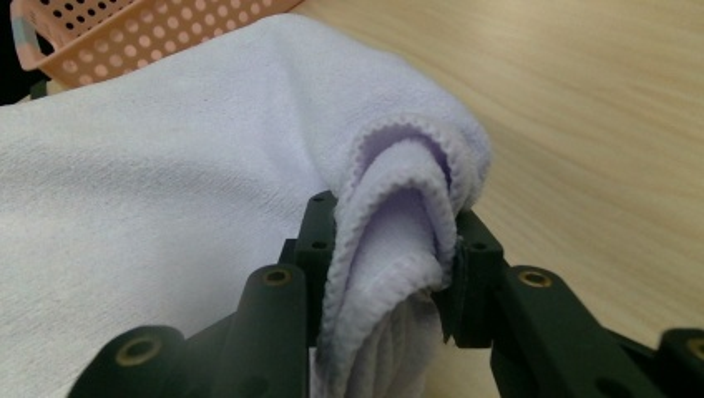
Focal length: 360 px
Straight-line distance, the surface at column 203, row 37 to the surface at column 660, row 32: 14.6 in.
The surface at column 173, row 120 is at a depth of 5.8 in.
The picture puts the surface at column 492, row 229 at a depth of 7.8 in.
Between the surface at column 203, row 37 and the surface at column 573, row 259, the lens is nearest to the surface at column 573, row 259.
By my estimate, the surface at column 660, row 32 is 9.4 in from the camera.
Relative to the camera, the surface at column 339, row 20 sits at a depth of 13.8 in.
